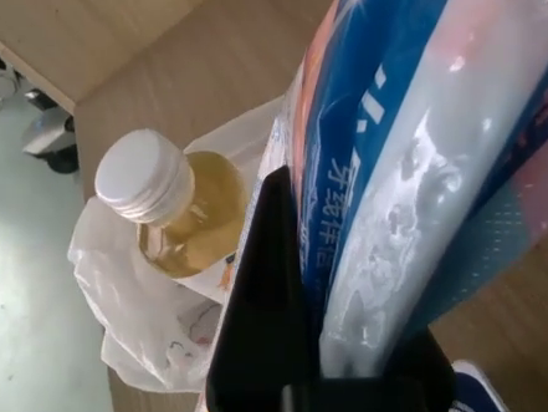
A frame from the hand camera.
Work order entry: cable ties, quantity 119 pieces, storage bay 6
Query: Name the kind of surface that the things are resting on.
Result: A brown wood-look surface
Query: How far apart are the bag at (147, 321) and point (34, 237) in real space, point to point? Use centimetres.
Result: 175.4 centimetres.
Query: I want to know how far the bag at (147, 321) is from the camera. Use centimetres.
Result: 26.7 centimetres.
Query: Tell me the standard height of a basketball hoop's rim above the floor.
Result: A standard basketball rim is 10 feet, or about 3.05 metres, above the floor.
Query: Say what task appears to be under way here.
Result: A gripper seems to be handling a blue and white plastic package, possibly packing or unpacking a white plastic bag.
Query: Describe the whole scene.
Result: A dark gripper is at a shiny blue and white package with Chinese characters on it. Beside it, a bottle of pale yellow liquid with a white cap sits in a white plastic bag on a brown wood-look surface. A pale floor shows at the left, and part of a dark blue and white object is visible at the bottom right.
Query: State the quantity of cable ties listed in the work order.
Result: 119 pieces
